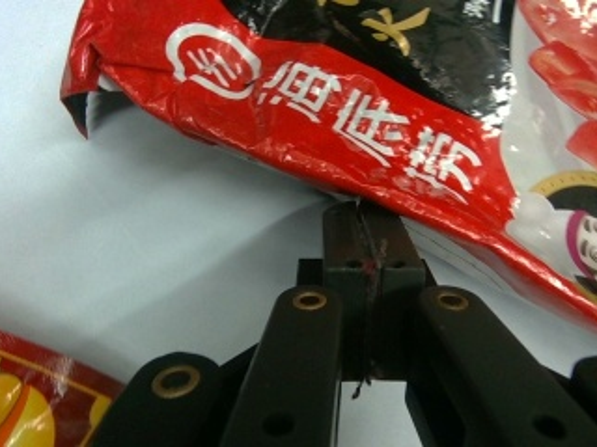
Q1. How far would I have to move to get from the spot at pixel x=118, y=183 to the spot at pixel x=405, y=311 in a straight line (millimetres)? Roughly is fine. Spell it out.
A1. eighty-five millimetres

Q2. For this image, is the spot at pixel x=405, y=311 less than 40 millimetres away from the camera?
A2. no

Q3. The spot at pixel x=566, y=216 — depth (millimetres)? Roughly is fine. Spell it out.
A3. ninety-five millimetres

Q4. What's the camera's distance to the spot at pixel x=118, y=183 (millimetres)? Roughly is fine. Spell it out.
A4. one hundred fourteen millimetres

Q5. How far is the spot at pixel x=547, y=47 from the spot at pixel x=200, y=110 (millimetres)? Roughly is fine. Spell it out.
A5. ninety-five millimetres

